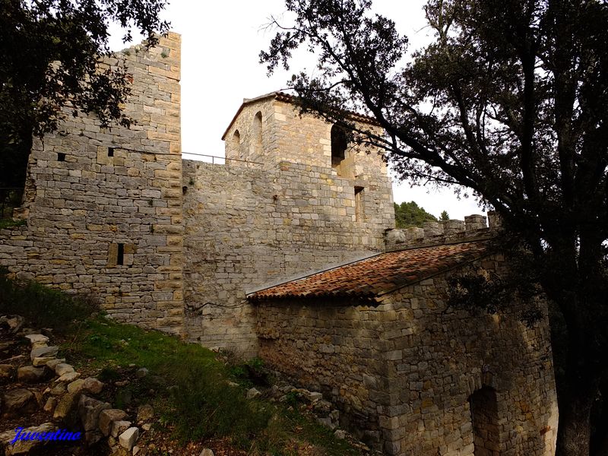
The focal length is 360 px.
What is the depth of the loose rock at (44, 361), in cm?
479.3
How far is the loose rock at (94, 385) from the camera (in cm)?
447.7
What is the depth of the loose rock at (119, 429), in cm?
389.1
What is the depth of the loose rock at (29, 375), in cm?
454.5
